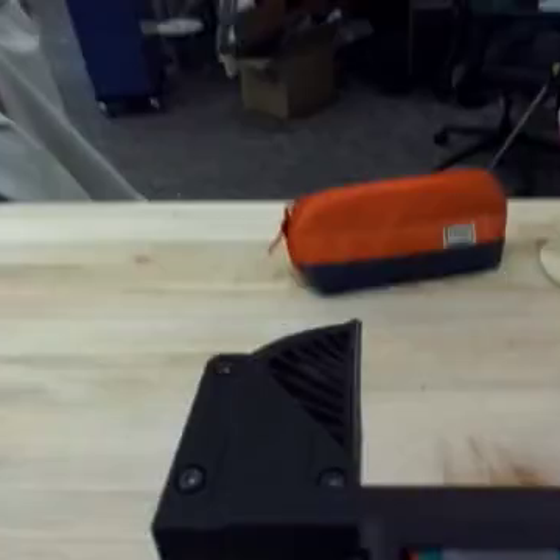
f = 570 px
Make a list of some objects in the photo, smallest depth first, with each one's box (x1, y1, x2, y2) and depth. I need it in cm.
orange pencil case: [282, 170, 507, 292], 58.0 cm
cardboard box: [240, 25, 336, 118], 315.5 cm
blue filing cabinet: [67, 0, 165, 115], 327.9 cm

